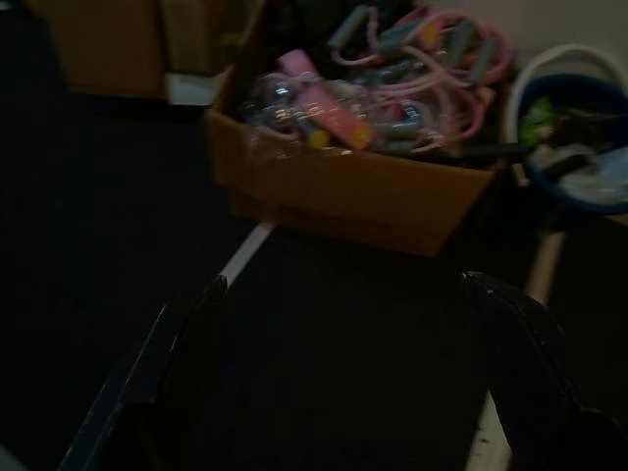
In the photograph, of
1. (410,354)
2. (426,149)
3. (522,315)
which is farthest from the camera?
(410,354)

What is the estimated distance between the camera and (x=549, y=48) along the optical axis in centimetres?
78.7

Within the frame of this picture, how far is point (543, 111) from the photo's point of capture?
741mm

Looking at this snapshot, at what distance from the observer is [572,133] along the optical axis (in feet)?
2.493

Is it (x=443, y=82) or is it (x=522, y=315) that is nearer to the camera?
(x=522, y=315)

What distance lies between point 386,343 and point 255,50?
648 mm

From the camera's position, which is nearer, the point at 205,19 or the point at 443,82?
the point at 443,82

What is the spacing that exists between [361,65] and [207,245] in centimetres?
51.4

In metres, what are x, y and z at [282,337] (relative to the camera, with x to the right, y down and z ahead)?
(-0.069, 0.219, 0.829)

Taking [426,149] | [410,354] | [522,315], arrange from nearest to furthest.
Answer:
1. [522,315]
2. [426,149]
3. [410,354]

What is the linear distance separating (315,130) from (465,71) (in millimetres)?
304

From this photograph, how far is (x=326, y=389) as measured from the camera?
782 millimetres

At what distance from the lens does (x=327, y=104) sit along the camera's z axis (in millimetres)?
602

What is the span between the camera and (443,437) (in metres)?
0.747

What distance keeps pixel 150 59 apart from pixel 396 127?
68.1 centimetres

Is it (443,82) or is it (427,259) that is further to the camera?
(427,259)

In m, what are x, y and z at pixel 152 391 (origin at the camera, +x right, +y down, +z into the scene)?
(-0.028, 0.027, 0.067)

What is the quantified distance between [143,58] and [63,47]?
0.200 m

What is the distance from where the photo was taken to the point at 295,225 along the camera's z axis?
92.2 centimetres

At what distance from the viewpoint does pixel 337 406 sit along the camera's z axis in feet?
2.517

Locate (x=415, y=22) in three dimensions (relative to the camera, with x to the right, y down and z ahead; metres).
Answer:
(0.173, -0.362, 0.693)

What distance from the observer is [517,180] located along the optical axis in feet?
2.348

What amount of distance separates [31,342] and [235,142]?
59.7 cm
